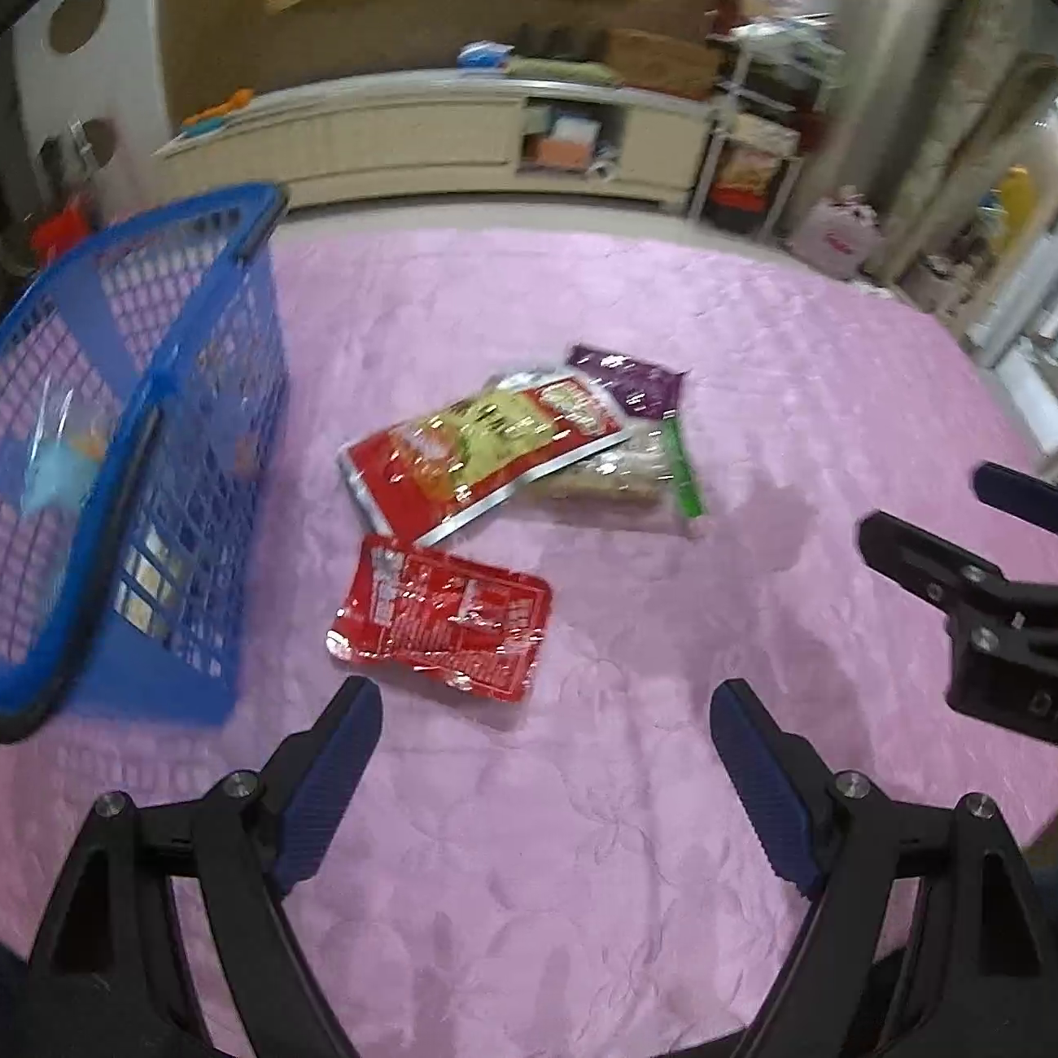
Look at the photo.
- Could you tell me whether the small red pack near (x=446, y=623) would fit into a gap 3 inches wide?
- Yes.
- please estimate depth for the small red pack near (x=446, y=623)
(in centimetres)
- Around 19.0 centimetres.
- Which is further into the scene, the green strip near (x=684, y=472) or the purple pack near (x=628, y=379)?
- The purple pack.
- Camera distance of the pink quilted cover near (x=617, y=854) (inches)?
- Around 6.4 inches.
